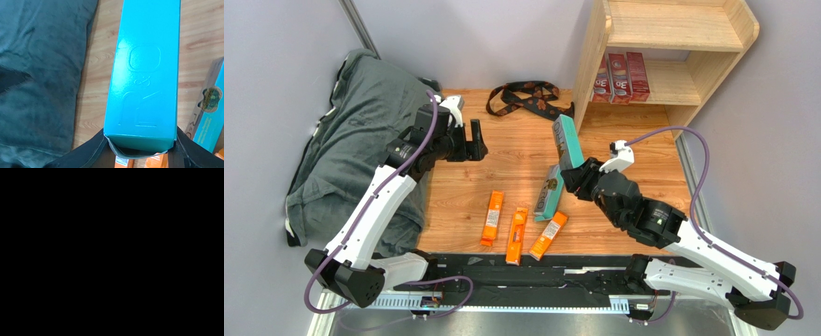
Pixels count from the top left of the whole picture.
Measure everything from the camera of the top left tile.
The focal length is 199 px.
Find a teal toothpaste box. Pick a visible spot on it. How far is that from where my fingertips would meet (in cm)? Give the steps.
Where the fingertips would meet: pixel (140, 128), depth ≈ 14.9 cm
Teal toothpaste box: pixel (145, 78), depth ≈ 11.5 cm
Ahead = object depth − fingertip depth = 11.5 − 14.9 = -3.4 cm
Right of the fingertips ≈ 0.3 cm
Down from the fingertips ≈ -3.3 cm
Distance = √(ahead² + right² + down²) = √((-3.4)² + 0.3² + (-3.3)²) = 4.7 cm
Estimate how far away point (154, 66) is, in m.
0.116
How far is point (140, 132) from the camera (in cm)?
10.6
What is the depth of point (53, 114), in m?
0.567
